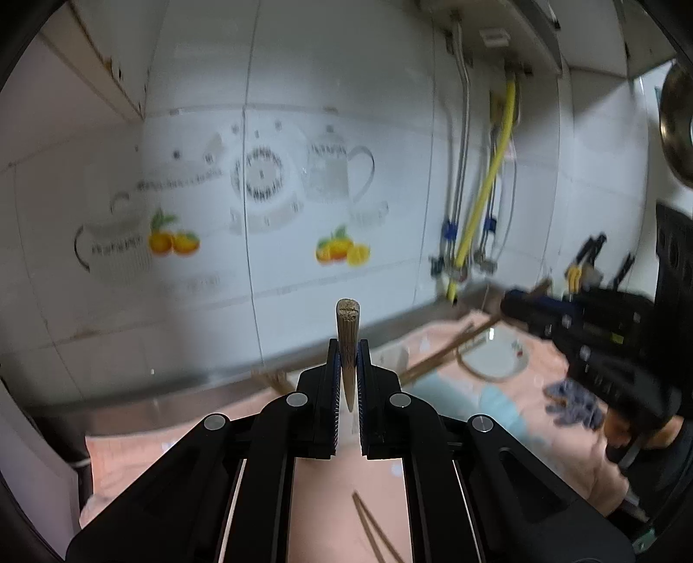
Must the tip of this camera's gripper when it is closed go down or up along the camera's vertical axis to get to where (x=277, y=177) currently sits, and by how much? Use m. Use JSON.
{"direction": "up", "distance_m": 0.163}

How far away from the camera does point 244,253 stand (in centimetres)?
32.1

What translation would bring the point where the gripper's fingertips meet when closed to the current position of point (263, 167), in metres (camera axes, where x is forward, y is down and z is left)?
(0.162, -0.172, 0.104)

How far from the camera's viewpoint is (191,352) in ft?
1.052

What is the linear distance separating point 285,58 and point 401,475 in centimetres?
60.0

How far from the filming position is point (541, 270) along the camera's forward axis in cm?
57.8

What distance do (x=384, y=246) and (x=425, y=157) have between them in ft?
0.596

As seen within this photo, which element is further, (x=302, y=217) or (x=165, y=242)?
(x=302, y=217)

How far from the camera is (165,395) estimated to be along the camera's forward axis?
0.288 m

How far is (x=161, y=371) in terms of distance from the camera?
0.300 m

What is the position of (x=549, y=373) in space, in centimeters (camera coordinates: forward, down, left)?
(46.8, 21.8, -47.0)

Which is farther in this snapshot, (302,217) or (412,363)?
(412,363)

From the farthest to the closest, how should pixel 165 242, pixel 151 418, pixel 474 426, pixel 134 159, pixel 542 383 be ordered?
pixel 542 383
pixel 151 418
pixel 165 242
pixel 134 159
pixel 474 426

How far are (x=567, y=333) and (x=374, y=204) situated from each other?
0.339 m

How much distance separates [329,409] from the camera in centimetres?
7.8

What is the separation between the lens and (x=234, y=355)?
1.193 ft

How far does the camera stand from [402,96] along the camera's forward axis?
1.165ft

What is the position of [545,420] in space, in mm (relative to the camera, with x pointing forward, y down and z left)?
(369, 280, -390)

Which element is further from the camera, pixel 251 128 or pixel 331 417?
pixel 251 128

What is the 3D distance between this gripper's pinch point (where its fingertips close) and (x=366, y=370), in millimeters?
35

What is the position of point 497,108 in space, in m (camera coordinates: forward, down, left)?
(0.483, -0.422, -0.365)

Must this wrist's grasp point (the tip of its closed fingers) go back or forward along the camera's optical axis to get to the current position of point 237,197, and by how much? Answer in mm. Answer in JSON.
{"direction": "forward", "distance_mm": 159}

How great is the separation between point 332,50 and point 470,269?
0.591m

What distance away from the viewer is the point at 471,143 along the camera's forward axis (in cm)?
48.6

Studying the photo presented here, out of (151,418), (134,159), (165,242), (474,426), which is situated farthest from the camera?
(151,418)

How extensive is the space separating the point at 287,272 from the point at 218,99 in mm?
248

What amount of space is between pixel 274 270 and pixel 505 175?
61.7 cm
